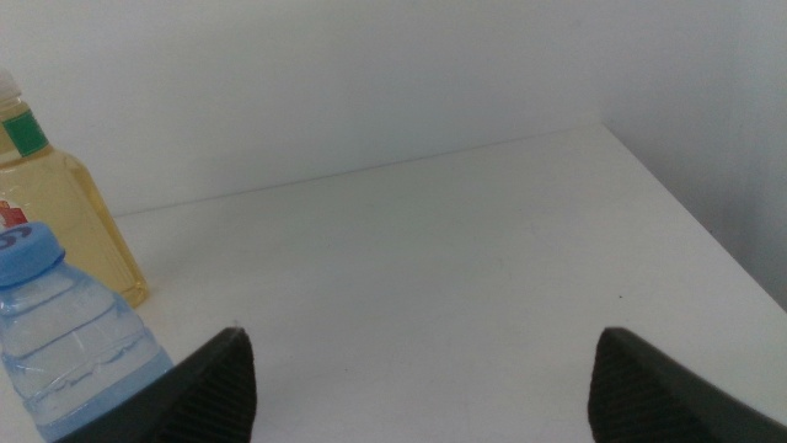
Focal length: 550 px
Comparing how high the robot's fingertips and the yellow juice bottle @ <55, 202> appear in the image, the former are lower.
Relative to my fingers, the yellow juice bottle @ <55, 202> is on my left.
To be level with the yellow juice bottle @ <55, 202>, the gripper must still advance 29.1 centimetres.
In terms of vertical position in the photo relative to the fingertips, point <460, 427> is further down.
